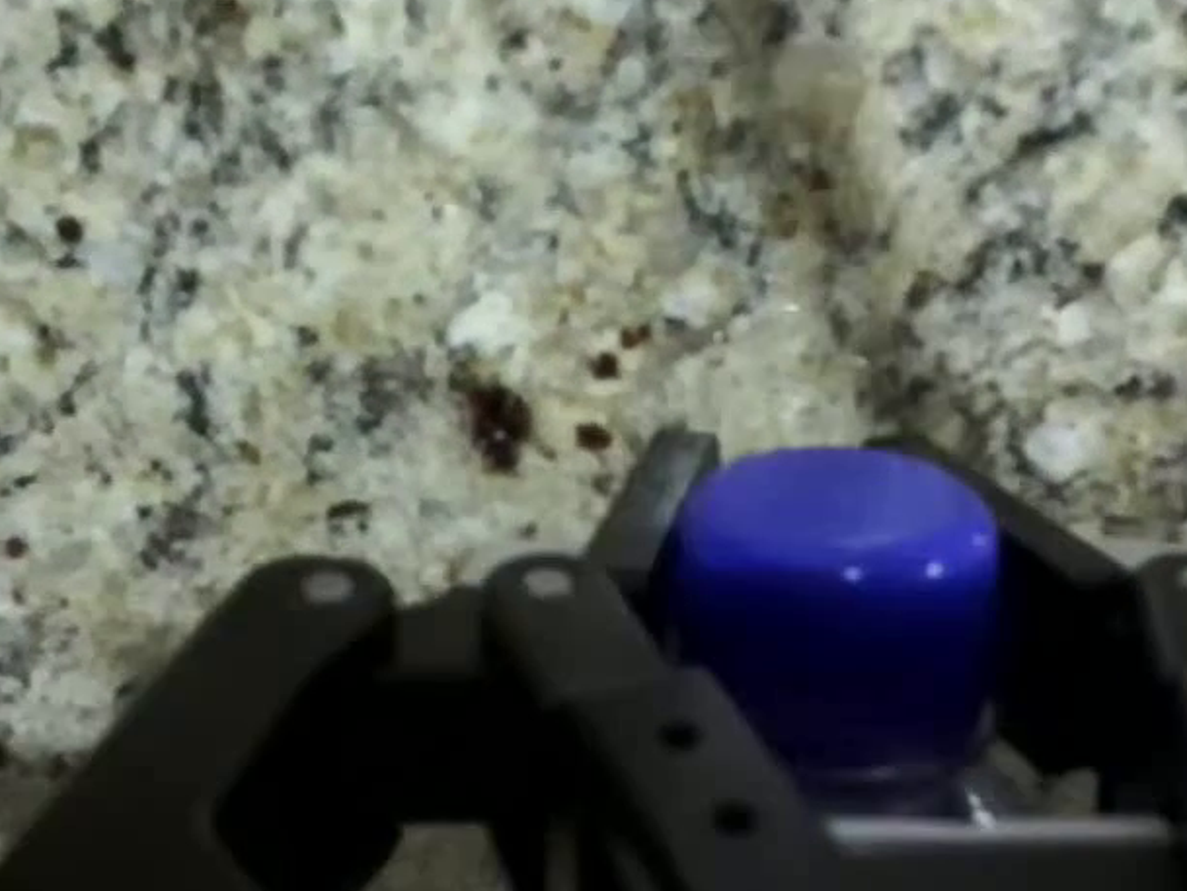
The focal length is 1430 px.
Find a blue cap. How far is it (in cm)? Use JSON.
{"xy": [827, 603], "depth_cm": 12.4}
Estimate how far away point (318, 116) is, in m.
0.169
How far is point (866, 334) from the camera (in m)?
0.172
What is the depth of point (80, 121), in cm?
17.1
